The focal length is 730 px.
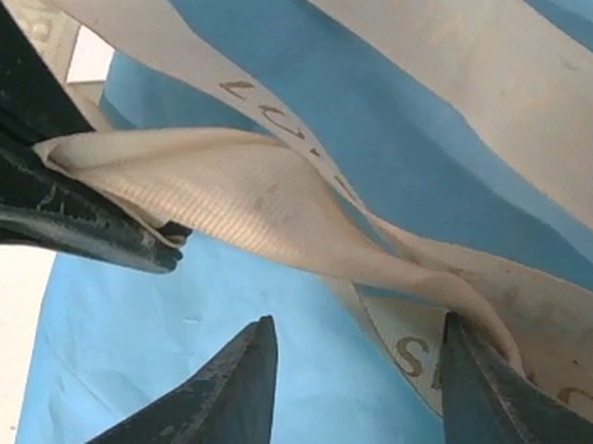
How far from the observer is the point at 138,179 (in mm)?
129

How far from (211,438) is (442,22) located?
0.307 feet

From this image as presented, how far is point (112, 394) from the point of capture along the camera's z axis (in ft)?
0.60

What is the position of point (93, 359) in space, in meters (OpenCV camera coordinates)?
(-0.050, 0.035, 0.186)

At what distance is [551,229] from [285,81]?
69 mm

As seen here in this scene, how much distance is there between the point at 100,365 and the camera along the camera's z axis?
0.18 m

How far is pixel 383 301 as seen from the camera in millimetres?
143

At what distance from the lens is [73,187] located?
0.13 metres

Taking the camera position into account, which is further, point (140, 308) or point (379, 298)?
point (140, 308)

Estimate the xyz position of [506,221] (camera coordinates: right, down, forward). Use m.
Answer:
(0.041, 0.000, 0.140)

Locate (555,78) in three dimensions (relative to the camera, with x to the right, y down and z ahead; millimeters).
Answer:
(47, -26, 128)

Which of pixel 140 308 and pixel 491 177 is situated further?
pixel 140 308

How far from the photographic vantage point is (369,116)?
0.16m

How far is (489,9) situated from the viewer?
5.35 inches

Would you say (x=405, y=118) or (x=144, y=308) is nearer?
(x=405, y=118)

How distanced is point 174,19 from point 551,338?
0.11 m

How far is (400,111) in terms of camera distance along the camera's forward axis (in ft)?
0.51

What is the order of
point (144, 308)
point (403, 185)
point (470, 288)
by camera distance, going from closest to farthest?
point (470, 288), point (403, 185), point (144, 308)

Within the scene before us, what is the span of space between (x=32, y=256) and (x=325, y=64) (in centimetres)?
16.9

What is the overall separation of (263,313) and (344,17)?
0.07 m

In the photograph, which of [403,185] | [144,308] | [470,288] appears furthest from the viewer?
[144,308]

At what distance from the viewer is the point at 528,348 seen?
13.3 centimetres

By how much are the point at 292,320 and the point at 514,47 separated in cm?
7.4
